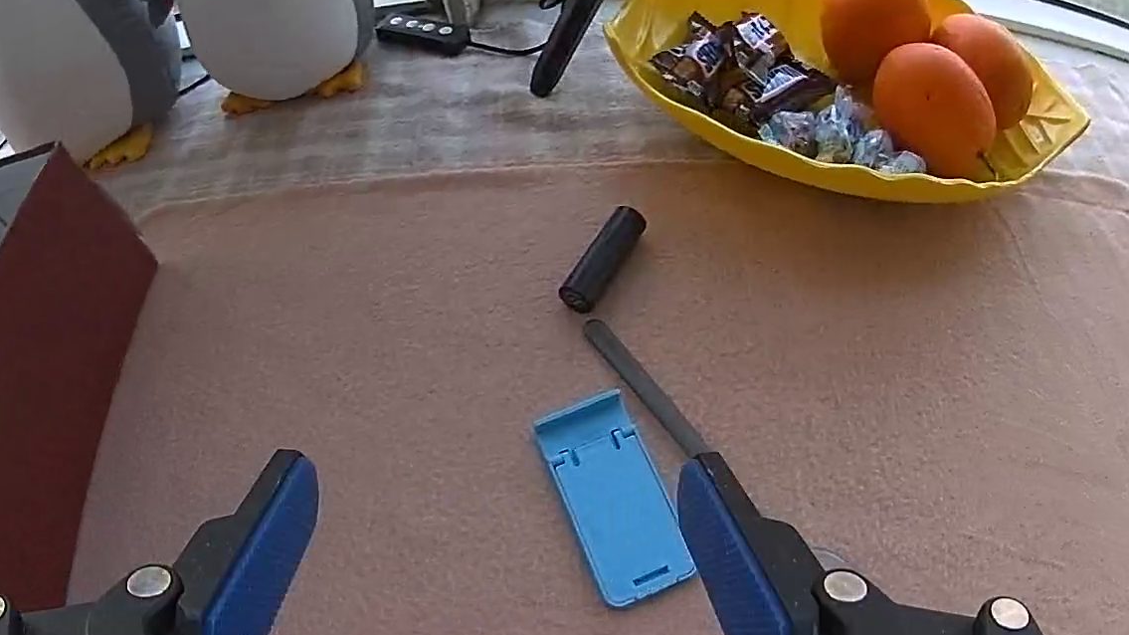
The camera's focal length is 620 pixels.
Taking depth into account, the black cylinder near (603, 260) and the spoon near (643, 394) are 2.4 inches apart.
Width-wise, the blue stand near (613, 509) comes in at 1.4 inches.
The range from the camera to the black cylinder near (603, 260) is 10.2 inches.
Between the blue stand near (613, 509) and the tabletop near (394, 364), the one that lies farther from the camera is the tabletop.
